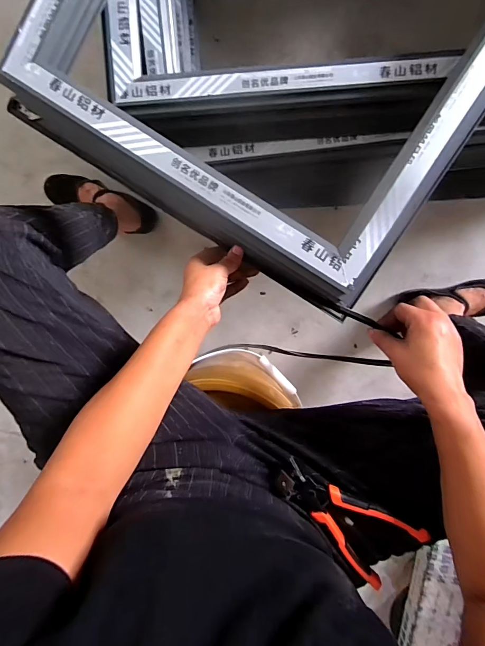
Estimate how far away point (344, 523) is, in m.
0.415
